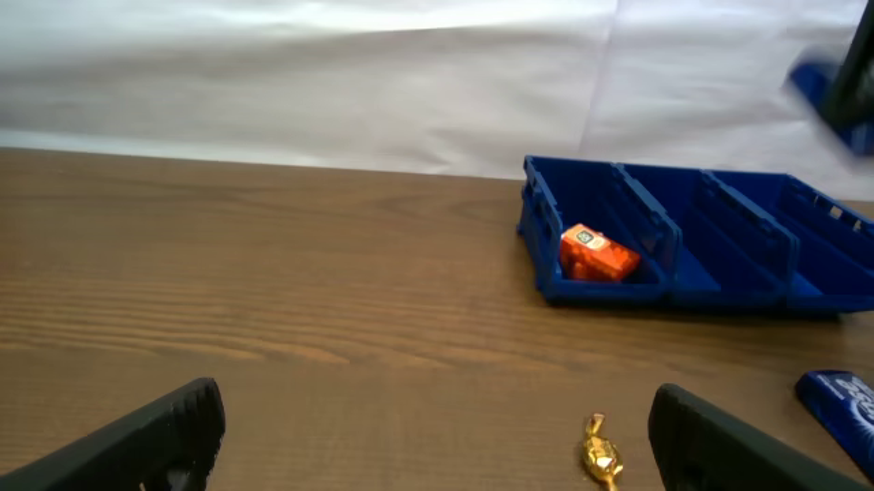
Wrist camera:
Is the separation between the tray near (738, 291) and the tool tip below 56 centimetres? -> Yes.
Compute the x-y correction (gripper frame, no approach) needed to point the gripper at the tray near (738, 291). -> 24.5 centimetres right and 12.4 centimetres down.
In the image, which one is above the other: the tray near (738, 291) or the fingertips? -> The tray near (738, 291).
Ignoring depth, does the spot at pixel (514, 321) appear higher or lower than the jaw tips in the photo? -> Higher.
